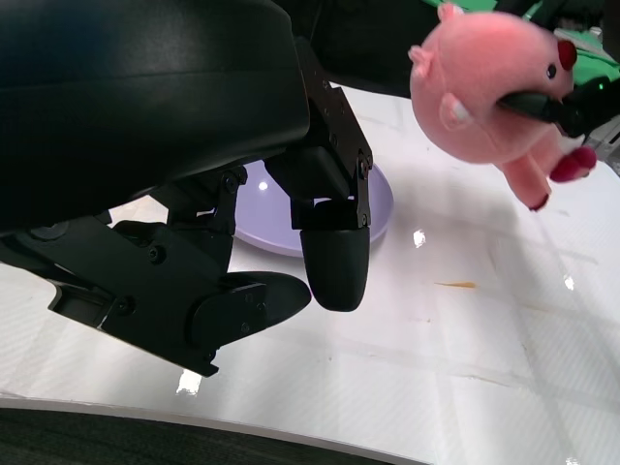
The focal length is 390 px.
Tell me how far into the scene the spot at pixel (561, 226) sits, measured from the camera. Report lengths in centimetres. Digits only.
48.3
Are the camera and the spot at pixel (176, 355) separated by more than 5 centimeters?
yes
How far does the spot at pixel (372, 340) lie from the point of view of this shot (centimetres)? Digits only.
28.5
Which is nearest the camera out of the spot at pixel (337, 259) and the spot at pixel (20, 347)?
spot at pixel (337, 259)
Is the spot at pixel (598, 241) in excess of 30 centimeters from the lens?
yes
